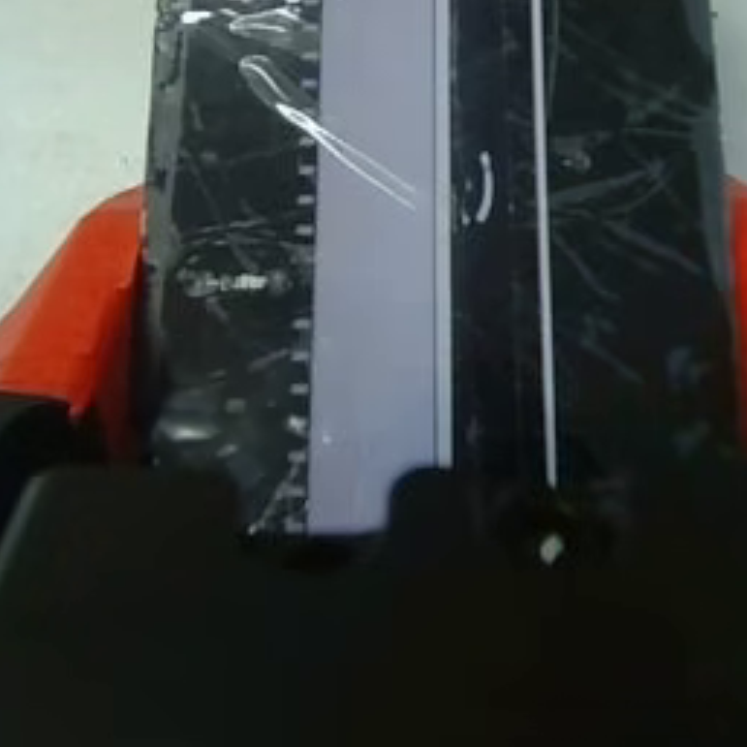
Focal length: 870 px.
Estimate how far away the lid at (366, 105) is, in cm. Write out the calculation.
Real size ≈ 6.5 cm
Edges: (153, 113), (714, 94)
Size in pixels = √((714 − 153)² + (113 − 94)²) = 561 px
Distance = focal length × real size ÷ size in pixels = 870 × 6.5 ÷ 561 = 10.1 cm
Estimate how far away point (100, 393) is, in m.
0.088
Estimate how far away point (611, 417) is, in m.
0.091
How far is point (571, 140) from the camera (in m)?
0.098
